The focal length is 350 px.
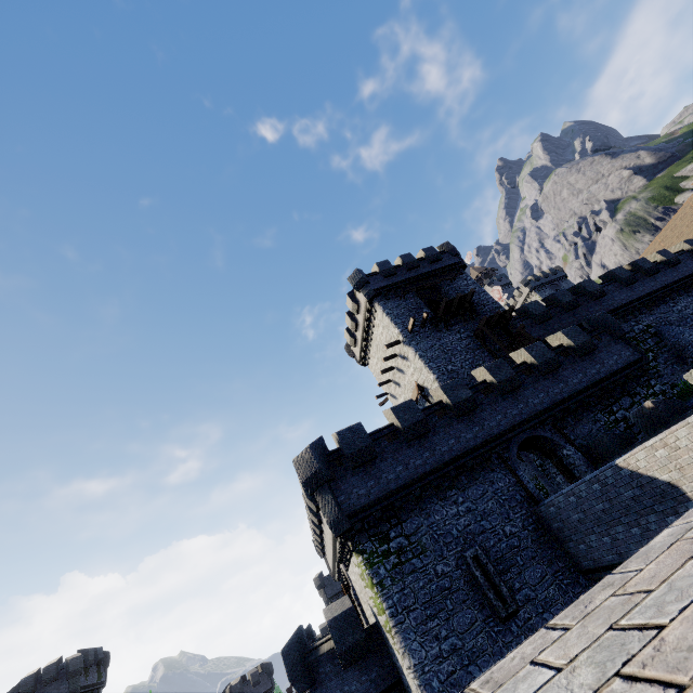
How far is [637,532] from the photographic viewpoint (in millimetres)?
10984

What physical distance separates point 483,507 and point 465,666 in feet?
18.4

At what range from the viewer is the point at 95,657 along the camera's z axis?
4438cm

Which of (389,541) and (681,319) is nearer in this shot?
(389,541)

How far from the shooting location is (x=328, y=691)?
15422 millimetres

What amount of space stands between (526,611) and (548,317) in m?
19.4

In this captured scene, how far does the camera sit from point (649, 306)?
27859 millimetres

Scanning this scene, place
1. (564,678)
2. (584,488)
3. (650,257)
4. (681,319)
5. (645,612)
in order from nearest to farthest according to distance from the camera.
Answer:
(564,678) < (645,612) < (584,488) < (681,319) < (650,257)

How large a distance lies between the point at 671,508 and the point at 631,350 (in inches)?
566

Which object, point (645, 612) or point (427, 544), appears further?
point (427, 544)

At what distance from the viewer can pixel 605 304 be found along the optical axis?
27.3 meters

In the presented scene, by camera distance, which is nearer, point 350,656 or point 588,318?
point 350,656

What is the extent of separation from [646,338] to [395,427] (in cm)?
2230

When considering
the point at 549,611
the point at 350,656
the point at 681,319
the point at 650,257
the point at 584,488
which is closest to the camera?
the point at 584,488

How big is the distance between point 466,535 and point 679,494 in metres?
7.79

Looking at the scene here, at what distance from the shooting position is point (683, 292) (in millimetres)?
29266

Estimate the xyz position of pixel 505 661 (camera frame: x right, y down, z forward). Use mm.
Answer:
(549, 1088, 1198)

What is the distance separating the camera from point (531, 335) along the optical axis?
2497 centimetres

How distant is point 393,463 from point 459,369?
1209 cm

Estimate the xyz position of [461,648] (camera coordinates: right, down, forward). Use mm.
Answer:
(4160, 10879, 12500)

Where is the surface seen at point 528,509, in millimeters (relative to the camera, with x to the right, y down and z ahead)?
(8162, 7290, 15500)

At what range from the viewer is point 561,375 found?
64.1ft

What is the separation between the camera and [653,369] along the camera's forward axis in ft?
79.0
